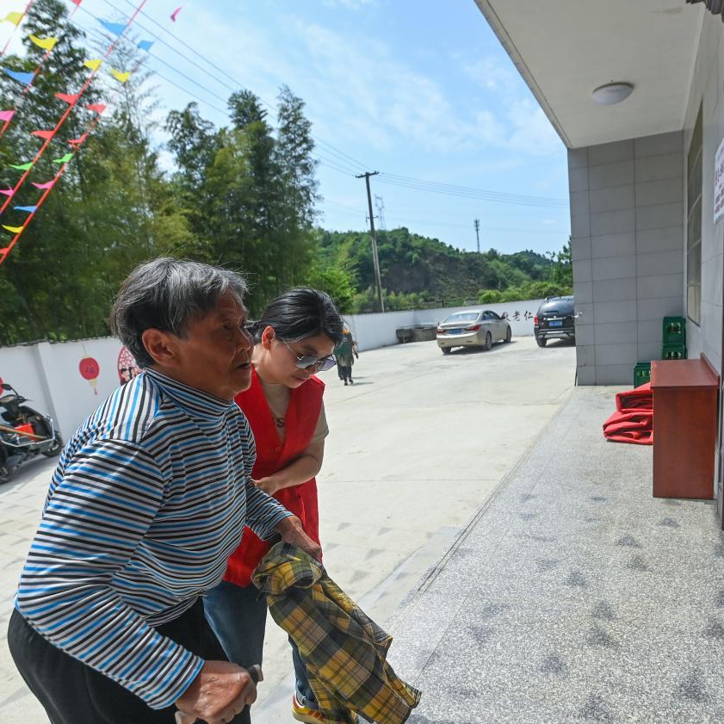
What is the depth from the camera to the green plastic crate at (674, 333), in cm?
628.1
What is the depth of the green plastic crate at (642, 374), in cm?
618.4
